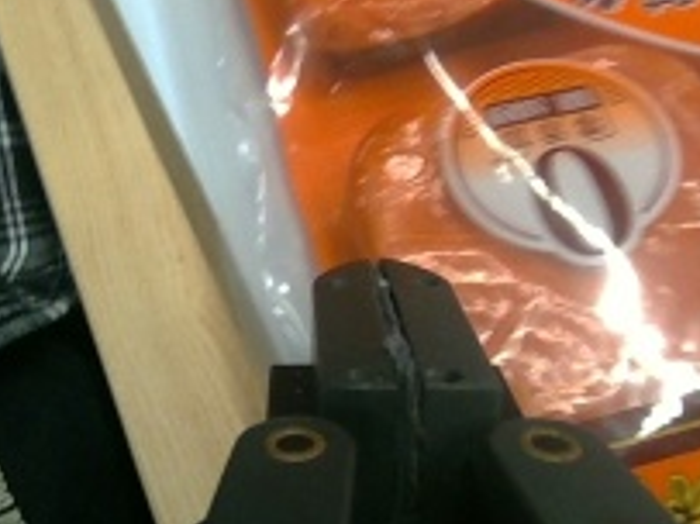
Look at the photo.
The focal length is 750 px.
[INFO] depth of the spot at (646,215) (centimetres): 14
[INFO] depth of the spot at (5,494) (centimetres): 18
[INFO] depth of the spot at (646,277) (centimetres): 13
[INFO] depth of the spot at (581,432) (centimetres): 7
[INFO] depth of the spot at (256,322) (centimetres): 16
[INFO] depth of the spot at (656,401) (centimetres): 12
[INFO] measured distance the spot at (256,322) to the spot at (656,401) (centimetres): 8
